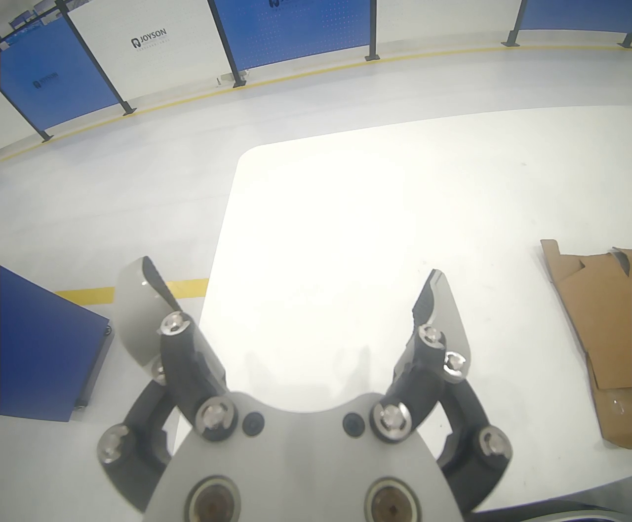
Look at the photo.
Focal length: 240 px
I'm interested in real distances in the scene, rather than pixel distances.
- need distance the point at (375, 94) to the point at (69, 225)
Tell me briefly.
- Looks like 9.0 feet.
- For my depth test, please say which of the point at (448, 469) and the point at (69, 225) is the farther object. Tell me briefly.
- Farther: the point at (69, 225)
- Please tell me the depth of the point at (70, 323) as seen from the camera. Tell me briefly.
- Depth: 3.0 feet.
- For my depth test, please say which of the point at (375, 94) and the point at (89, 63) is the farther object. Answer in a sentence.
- The point at (89, 63) is the more distant one.
